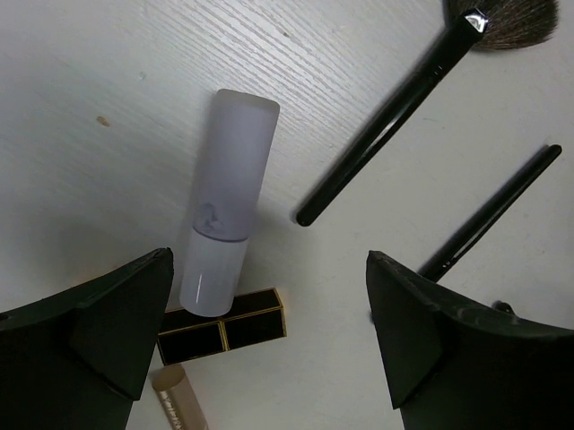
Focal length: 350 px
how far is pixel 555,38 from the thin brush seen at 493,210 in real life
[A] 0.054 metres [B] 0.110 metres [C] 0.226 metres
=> B
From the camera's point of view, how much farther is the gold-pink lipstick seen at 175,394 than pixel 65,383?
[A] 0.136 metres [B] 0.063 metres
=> A
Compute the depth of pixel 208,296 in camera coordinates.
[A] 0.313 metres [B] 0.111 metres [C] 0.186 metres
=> C
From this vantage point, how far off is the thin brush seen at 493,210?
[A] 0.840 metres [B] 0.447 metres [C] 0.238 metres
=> C
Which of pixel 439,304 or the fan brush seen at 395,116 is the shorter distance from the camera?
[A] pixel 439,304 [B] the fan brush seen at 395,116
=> A
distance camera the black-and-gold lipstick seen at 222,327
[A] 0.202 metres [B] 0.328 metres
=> A
